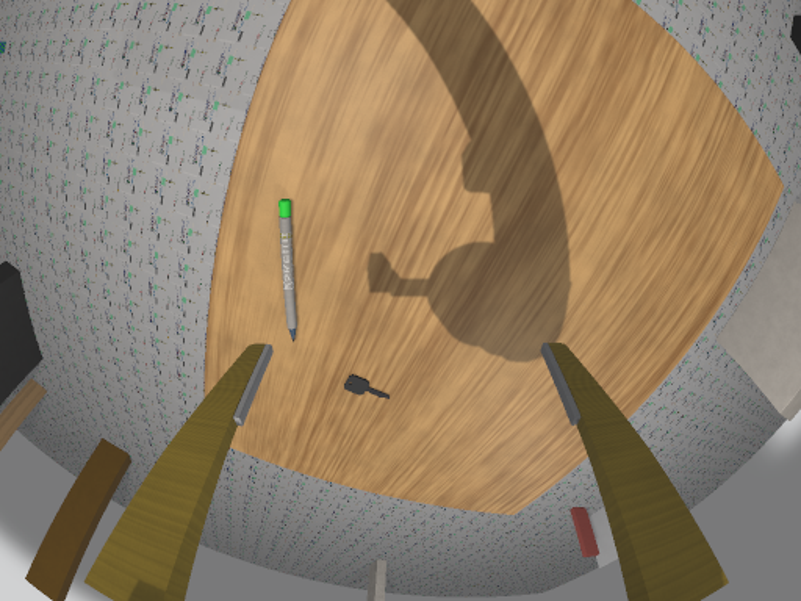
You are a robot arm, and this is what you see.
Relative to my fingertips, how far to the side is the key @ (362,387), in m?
0.047 m to the left
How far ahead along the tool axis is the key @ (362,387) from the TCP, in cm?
~16.3 cm
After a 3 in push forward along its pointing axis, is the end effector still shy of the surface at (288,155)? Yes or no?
Yes
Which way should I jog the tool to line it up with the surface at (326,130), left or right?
Left
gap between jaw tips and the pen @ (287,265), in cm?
~20.1 cm
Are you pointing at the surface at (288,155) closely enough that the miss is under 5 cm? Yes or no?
No
